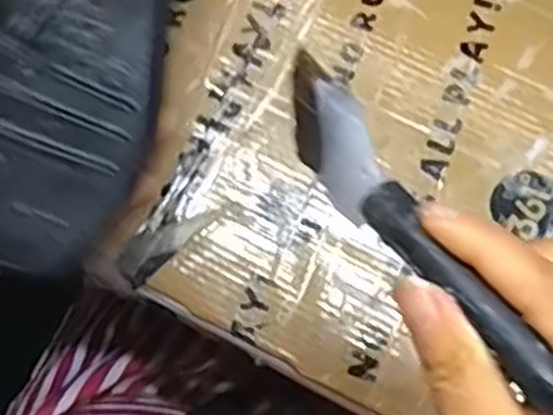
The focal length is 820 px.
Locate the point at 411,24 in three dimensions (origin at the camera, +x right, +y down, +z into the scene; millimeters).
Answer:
(66, -90, 409)

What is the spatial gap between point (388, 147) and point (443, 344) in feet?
0.599

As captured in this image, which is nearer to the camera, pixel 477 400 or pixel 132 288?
pixel 477 400

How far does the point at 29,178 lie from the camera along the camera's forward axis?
0.327m

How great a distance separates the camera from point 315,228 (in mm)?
385

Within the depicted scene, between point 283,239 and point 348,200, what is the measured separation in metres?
0.130

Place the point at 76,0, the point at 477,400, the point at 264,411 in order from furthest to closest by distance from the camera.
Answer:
the point at 264,411, the point at 76,0, the point at 477,400

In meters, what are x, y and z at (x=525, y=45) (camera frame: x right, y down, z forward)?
(0.120, -0.078, 0.402)

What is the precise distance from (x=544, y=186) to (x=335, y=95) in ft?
0.548

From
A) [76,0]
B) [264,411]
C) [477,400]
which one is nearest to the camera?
[477,400]

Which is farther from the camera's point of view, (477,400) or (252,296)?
(252,296)

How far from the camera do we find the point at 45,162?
13.07 inches

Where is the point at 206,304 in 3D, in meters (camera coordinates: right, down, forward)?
(-0.033, 0.045, 0.376)

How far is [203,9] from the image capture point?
41.6cm

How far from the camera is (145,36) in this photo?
1.207 feet

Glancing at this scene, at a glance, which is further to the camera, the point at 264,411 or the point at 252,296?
the point at 264,411

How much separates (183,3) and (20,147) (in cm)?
12.8

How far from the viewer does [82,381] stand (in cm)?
46.8

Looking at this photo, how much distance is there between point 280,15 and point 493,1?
0.343 ft

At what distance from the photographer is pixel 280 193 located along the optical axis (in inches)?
15.36

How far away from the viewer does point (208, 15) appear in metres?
0.415

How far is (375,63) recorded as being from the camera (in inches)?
15.93

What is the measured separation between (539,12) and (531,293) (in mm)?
232
